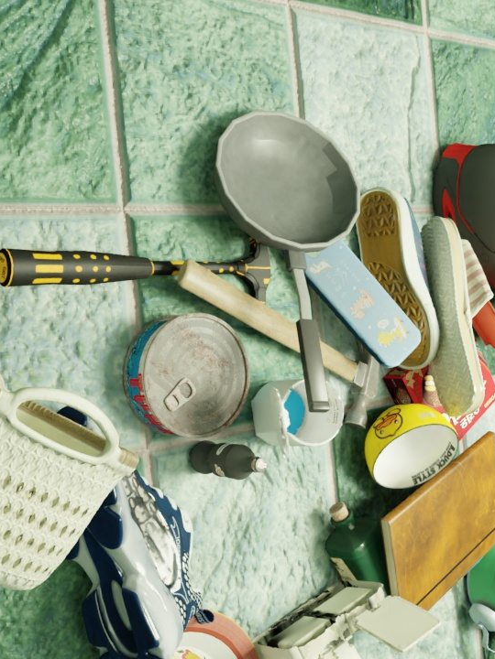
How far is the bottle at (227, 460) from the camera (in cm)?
87.2
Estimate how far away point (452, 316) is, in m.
1.046
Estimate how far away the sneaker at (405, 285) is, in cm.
107.9
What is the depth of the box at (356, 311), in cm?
99.8
